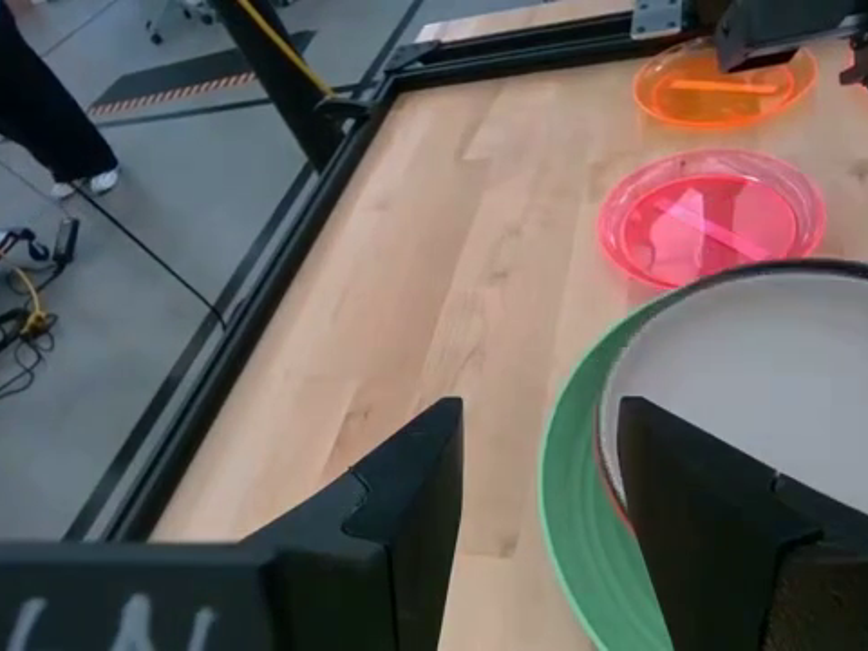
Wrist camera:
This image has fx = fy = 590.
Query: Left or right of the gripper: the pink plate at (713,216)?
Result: Right.
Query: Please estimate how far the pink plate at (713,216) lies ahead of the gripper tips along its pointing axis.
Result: 360 millimeters.
